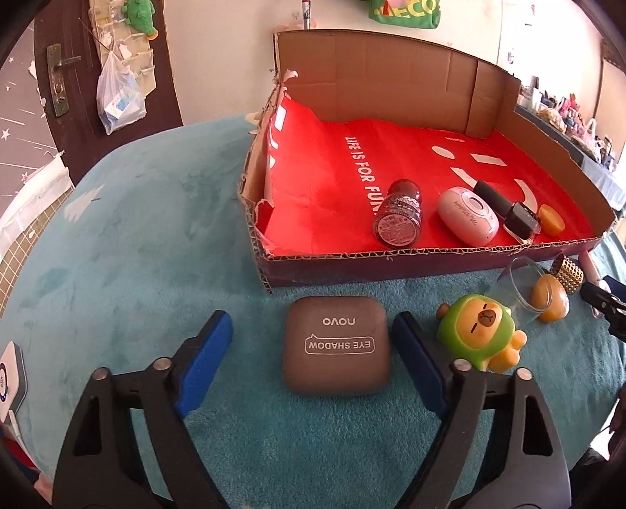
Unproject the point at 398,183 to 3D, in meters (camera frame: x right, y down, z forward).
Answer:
(0.062, -0.047, 0.160)

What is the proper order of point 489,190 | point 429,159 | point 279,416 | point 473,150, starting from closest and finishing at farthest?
point 279,416 → point 489,190 → point 429,159 → point 473,150

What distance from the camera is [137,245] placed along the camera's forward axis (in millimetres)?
161

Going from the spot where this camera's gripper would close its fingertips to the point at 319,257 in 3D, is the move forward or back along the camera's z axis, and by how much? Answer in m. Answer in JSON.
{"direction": "back", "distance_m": 0.031}

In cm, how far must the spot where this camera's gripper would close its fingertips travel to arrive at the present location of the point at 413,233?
7.6

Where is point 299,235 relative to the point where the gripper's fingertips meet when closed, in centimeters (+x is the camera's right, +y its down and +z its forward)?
(-0.6, -4.3, 0.7)

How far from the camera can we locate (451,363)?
0.231 ft

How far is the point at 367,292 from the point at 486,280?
89mm

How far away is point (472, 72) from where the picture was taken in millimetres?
217

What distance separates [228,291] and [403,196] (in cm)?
12.1

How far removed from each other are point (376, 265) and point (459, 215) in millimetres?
84

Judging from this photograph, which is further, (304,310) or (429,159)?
(429,159)

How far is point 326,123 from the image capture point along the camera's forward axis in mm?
292

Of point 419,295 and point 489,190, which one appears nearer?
point 419,295

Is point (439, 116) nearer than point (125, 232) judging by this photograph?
No

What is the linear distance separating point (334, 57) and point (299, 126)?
0.384ft

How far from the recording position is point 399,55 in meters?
0.219

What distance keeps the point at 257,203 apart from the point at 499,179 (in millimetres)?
291

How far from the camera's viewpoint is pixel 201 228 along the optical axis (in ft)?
0.560

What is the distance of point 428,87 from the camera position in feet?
0.818

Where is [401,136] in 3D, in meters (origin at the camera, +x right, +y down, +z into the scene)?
(0.113, -0.141, 0.263)

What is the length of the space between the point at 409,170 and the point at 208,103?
125.1cm

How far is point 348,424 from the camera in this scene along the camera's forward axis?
3.39 inches

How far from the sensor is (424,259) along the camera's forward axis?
0.105 meters

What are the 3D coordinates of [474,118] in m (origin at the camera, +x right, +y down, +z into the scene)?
(0.257, -0.206, 0.272)

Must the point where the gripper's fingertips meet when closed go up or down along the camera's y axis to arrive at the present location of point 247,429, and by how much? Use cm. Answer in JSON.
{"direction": "down", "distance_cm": 4.6}

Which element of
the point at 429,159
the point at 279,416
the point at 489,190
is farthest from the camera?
the point at 429,159
